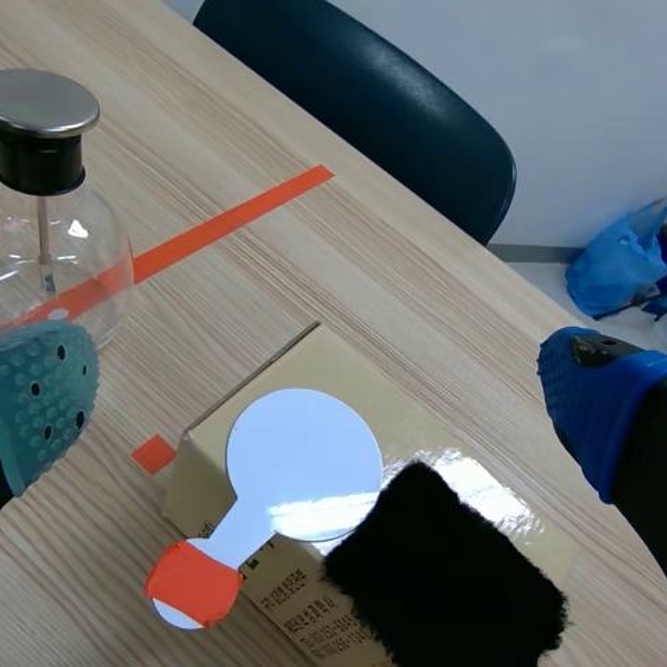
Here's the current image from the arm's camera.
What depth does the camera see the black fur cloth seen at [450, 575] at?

From the viewpoint of this photo, the black fur cloth seen at [450, 575] is 8.7 inches away.

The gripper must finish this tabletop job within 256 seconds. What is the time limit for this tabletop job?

256 seconds

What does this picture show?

A wooden-patterned table holds a cardboard box with a white round paddle-shaped item and a black fuzzy item on it, near a clear container, with gripper fingers at the sides.

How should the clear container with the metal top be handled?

Grip it gently and keep it upright, since its clear body may be breakable.

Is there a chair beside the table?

Yes, there is.

